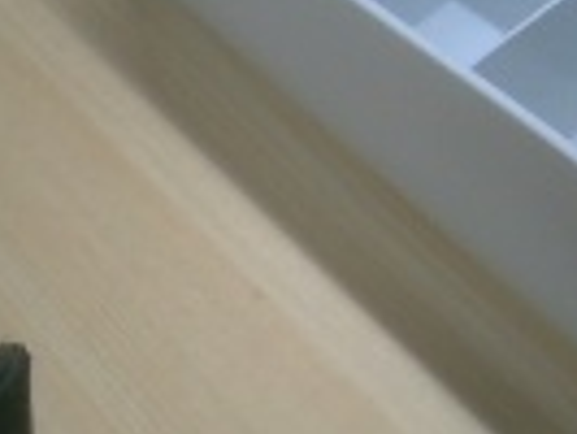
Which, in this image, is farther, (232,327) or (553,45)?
(232,327)

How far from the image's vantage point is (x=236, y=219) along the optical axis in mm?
266

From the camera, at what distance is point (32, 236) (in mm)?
277

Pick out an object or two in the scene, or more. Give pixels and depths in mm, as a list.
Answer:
- white compartment tray (496, 175): 194 mm

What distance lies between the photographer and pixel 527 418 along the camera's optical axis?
0.714 ft

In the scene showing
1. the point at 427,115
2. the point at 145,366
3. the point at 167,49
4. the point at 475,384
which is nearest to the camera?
the point at 427,115

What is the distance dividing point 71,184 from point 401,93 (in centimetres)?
12.1

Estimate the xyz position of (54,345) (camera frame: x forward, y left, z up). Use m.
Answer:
(0.254, 0.064, -0.035)

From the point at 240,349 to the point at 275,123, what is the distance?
7.4 centimetres

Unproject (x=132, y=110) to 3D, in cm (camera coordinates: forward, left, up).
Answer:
(29.8, 4.8, 3.2)

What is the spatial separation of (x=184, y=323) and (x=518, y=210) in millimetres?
97

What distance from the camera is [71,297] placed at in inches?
10.33

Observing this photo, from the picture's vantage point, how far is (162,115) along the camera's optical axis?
0.965ft

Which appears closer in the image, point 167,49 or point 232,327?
point 232,327

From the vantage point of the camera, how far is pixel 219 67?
0.30m

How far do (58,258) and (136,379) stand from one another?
48 mm

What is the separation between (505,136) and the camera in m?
0.18

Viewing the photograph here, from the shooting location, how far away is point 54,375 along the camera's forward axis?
24.9 cm
